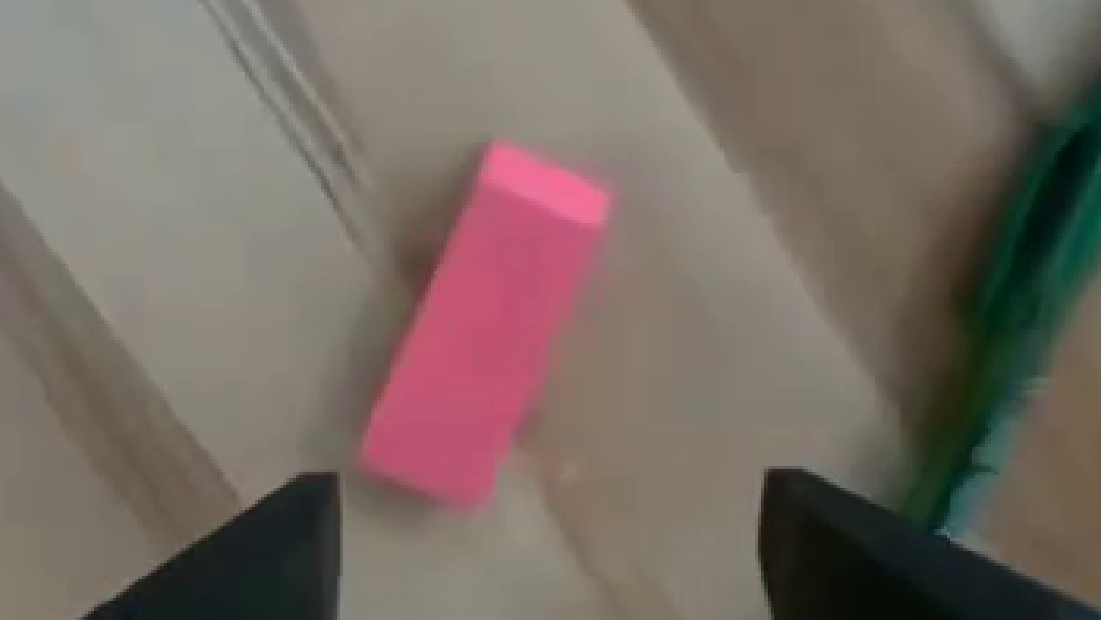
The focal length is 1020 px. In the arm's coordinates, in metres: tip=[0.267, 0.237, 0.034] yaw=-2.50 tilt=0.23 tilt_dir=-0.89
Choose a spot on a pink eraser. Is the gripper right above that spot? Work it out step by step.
Pink eraser: pixel (463, 385)
Spot straight below the gripper: (540, 422)
Offset right in the image ≈ -0.011 m
Offset up in the image ≈ 0.006 m
Image right, in the arm's axes = (cos(yaw), sin(yaw)) = (cos(-2.50), sin(-2.50)) = (-0.801, -0.598)
Image up, in the arm's axes = (-sin(yaw), cos(yaw)) = (0.598, -0.801)
Move = offset right × image right + offset up × image up = -0.011 × (-0.801, -0.598) + 0.006 × (0.598, -0.801) = (0.012, 0.002) m
Target = tip + move = (0.267, 0.237) + (0.012, 0.002) = (0.279, 0.239) m
Length of the move = √(0.012² + 0.002²) = 0.012 m
Lined up (within 0.02 m)? 0.012 < 0.02, so yes
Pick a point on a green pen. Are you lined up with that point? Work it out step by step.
Green pen: pixel (1099, 149)
Spot straight below the gripper: (540, 422)
Offset right in the image ≈ 0.083 m
Offset up in the image ≈ 0.041 m
Image right, in the arm's axes = (cos(yaw), sin(yaw)) = (cos(-2.50), sin(-2.50)) = (-0.801, -0.598)
Image up, in the arm's axes = (-sin(yaw), cos(yaw)) = (0.598, -0.801)
Move = offset right × image right + offset up × image up = 0.083 × (-0.801, -0.598) + 0.041 × (0.598, -0.801) = (-0.042, -0.082) m
Target = tip + move = (0.267, 0.237) + (-0.042, -0.082) = (0.225, 0.155) m
Length of the move = √((-0.042)² + (-0.082)²) = 0.092 m
Lined up (within 0.02 m)? 0.092 ≥ 0.02, so no
